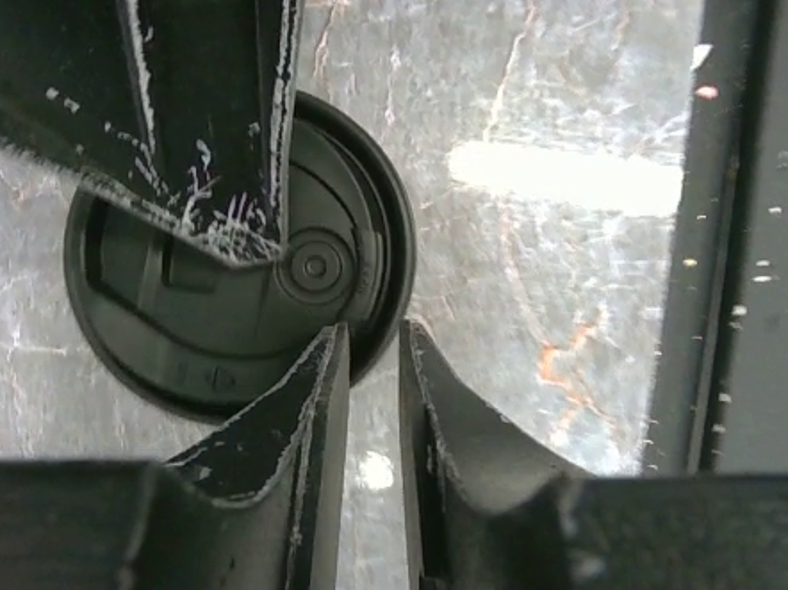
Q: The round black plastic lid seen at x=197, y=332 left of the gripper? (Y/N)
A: Y
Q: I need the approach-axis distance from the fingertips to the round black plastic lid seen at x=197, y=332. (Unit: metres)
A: 0.009 m more.
